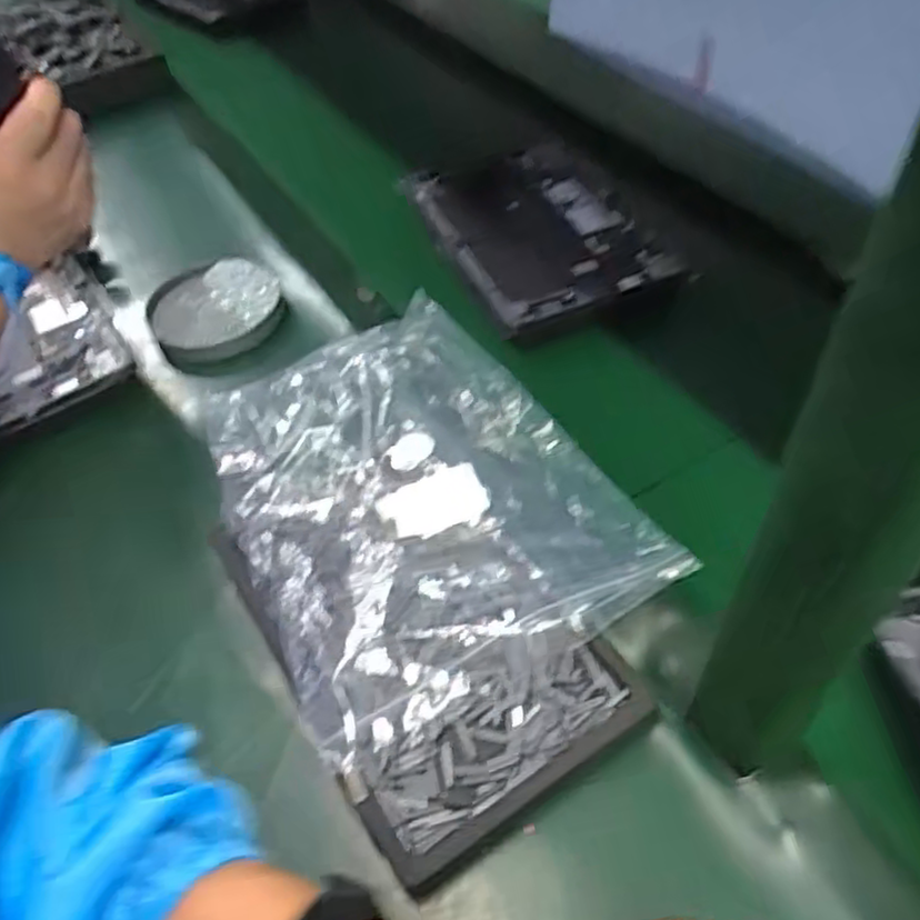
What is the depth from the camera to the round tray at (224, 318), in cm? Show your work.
Edge pixels: (153, 335), (281, 286)
Physical span parallel to the image plane ≈ 11.6 cm
Span in the image = √((281 − 153)² + (335 − 286)²) = 137 px
Focal length ≈ 780 px
Depth = focal length × physical span ÷ span in the image = 780 × 11.6 ÷ 137 = 66.0 cm
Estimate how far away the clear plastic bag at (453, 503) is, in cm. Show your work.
Edge pixels: (314, 743), (684, 547)
Physical span parallel to the image plane ≈ 27.0 cm
Span in the image = √((684 − 314)² + (743 − 547)²) = 419 px
Depth = focal length × physical span ÷ span in the image = 780 × 27.0 ÷ 419 = 50.3 cm
